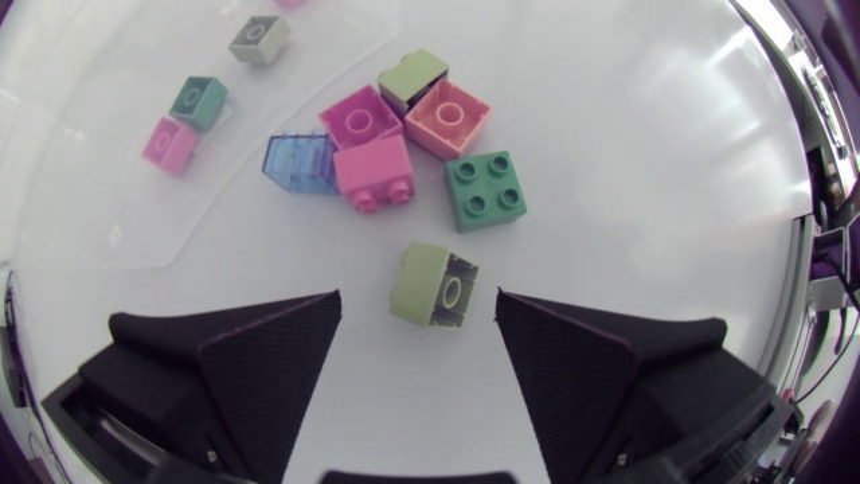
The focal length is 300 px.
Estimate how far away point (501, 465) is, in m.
0.123
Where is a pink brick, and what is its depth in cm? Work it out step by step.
Location: (371, 166)
Edge pixels: (339, 185), (411, 165)
Apparent span = sqrt((411 - 339)^2 + (185 - 165)^2) = 75 px
True span ≈ 3.1 cm
Distance = focal length * true span / apparent span = 300 * 3.1 / 75 = 12.4 cm
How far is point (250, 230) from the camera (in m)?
0.153
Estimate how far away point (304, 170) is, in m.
0.130
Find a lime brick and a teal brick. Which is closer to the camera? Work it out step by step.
Lime brick: at (432, 293), depth ≈ 11.3 cm
Teal brick: at (485, 194), depth ≈ 13.5 cm
Comparison: 11.3 < 13.5
Answer: lime brick
